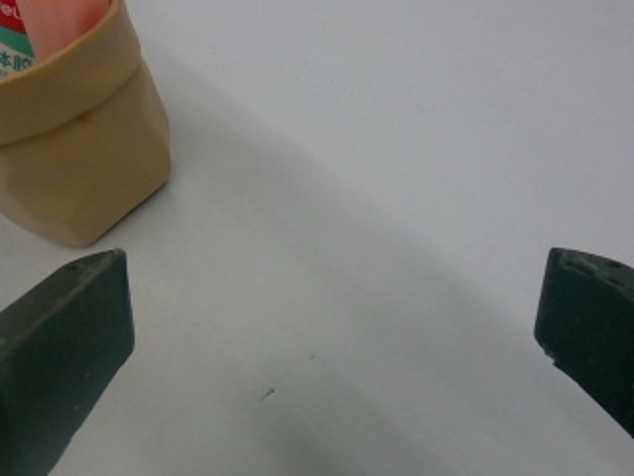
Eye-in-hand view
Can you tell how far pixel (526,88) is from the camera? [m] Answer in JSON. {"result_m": 0.222}
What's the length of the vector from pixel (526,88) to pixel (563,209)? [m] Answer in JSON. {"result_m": 0.073}
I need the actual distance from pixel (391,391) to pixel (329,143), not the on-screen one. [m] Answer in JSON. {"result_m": 0.107}
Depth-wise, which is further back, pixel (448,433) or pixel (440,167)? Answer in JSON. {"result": "pixel (440,167)"}
